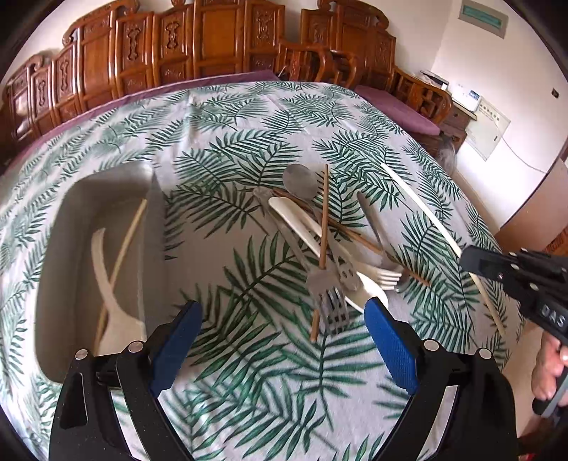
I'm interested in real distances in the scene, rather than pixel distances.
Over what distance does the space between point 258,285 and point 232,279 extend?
2.3 centimetres

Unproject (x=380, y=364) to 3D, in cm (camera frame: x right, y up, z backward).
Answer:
(8.4, -10.7, -15.4)

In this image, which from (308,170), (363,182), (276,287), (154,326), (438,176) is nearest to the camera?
(154,326)

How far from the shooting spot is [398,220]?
0.828ft

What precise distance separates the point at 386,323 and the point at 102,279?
0.212 meters

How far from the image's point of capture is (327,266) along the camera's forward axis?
0.190 m

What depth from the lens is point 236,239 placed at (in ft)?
0.678

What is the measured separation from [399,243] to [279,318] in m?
0.164

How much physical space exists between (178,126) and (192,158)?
12.5 centimetres

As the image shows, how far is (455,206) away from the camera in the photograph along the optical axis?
29.8cm

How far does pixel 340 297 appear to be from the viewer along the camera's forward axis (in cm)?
17.2

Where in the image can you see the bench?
(261, 37)

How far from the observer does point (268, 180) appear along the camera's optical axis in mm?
259

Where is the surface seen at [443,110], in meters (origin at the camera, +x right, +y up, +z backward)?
(0.904, 0.742, -0.819)

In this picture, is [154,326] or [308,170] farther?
[308,170]

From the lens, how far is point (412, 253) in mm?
226

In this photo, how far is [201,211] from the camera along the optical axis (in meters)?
0.220
